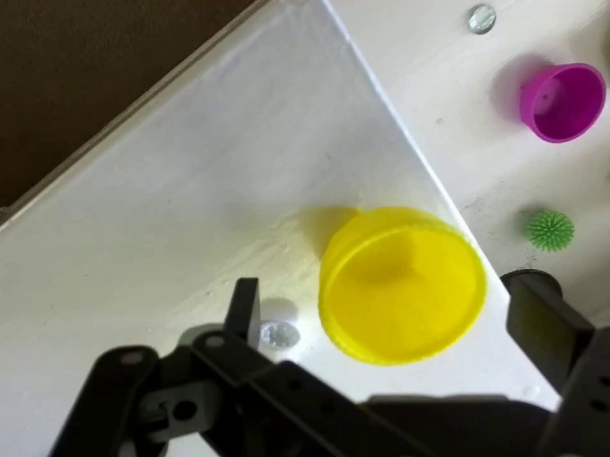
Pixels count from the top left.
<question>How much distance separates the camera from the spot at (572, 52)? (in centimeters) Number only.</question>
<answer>38.0</answer>
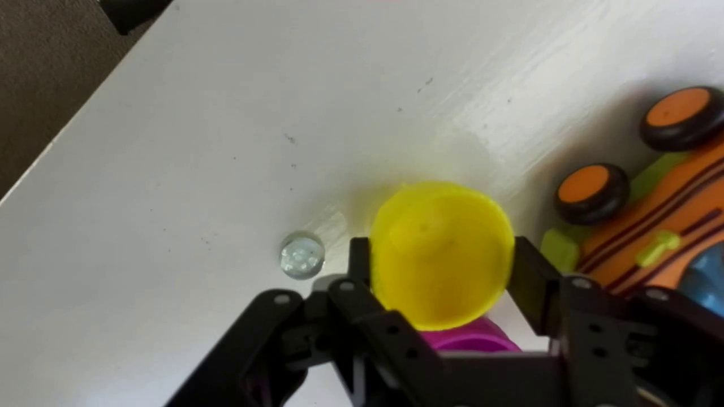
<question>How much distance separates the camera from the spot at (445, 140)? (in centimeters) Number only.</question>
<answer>17.9</answer>
